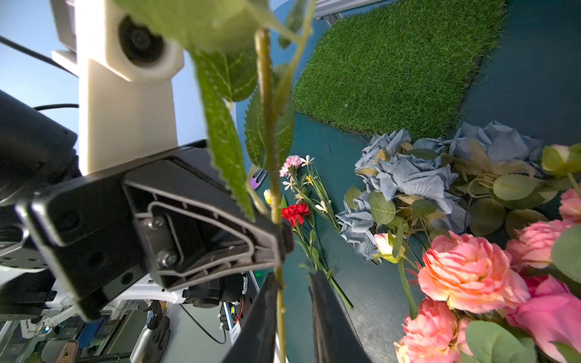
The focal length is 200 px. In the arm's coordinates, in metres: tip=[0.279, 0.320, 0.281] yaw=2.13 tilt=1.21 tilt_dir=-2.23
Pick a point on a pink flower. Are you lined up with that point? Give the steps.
Pink flower: pixel (467, 275)
Spot straight below the gripper: (417, 310)
Gap right in the image ~ 0.052 m
Gap up in the image ~ 0.021 m
Image right, in the arm's axes = (cos(yaw), sin(yaw)) = (cos(2.13), sin(2.13)) = (-0.531, 0.848)
Image up, in the arm's axes = (-sin(yaw), cos(yaw)) = (-0.848, -0.531)
Move = gap right * image right + gap up * image up = 0.052 * (-0.531, 0.848) + 0.021 * (-0.848, -0.531) = (-0.045, 0.033) m
New position = tip + move = (0.279, 0.320) + (-0.045, 0.033) = (0.234, 0.353) m
Distance to move = sqrt((-0.045)**2 + 0.033**2) = 0.056 m
Lined up (within 0.02 m)? 0.056 >= 0.02, so no
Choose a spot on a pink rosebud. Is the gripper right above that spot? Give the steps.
Pink rosebud: pixel (529, 248)
Spot straight below the gripper: (417, 310)
Gap right in the image ~ 0.103 m
Gap up in the image ~ 0.043 m
Image right, in the arm's axes = (cos(yaw), sin(yaw)) = (cos(2.13), sin(2.13)) = (-0.531, 0.848)
Image up, in the arm's axes = (-sin(yaw), cos(yaw)) = (-0.848, -0.531)
Move = gap right * image right + gap up * image up = 0.103 * (-0.531, 0.848) + 0.043 * (-0.848, -0.531) = (-0.091, 0.065) m
New position = tip + move = (0.279, 0.320) + (-0.091, 0.065) = (0.188, 0.385) m
Distance to move = sqrt((-0.091)**2 + 0.065**2) = 0.112 m
Lined up (within 0.02 m)? 0.112 >= 0.02, so no
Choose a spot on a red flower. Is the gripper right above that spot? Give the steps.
Red flower: pixel (295, 213)
Spot straight below the gripper: (417, 310)
Gap right in the image ~ -0.199 m
Gap up in the image ~ 0.172 m
Image right, in the arm's axes = (cos(yaw), sin(yaw)) = (cos(2.13), sin(2.13)) = (-0.531, 0.848)
Image up, in the arm's axes = (-sin(yaw), cos(yaw)) = (-0.848, -0.531)
Move = gap right * image right + gap up * image up = -0.199 * (-0.531, 0.848) + 0.172 * (-0.848, -0.531) = (-0.040, -0.260) m
New position = tip + move = (0.279, 0.320) + (-0.040, -0.260) = (0.239, 0.060) m
Distance to move = sqrt((-0.040)**2 + (-0.260)**2) = 0.263 m
Lined up (within 0.02 m)? 0.263 >= 0.02, so no
